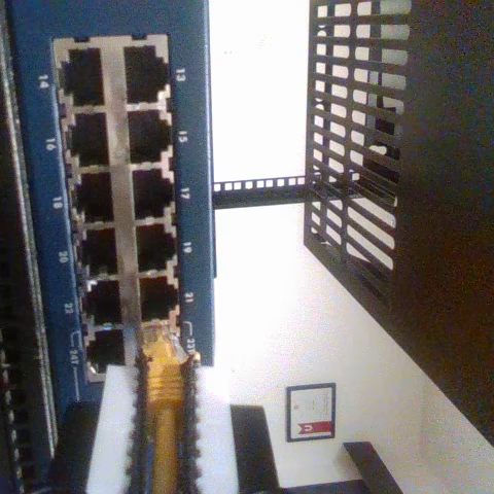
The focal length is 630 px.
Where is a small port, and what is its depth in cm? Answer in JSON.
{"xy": [145, 69], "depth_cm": 14.6}
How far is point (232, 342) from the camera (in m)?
3.027
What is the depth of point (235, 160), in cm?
290.2
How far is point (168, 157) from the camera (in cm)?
15.3
